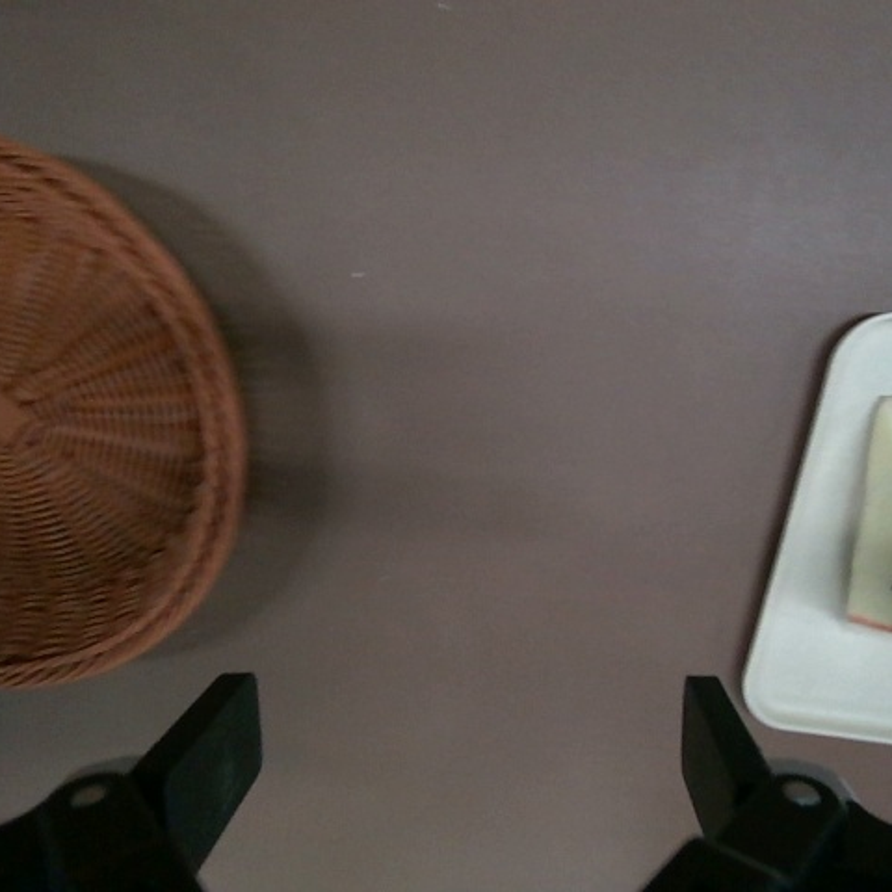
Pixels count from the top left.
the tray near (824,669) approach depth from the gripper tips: 0.271 m
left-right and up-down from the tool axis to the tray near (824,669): Right: 0.199 m, down: 0.130 m
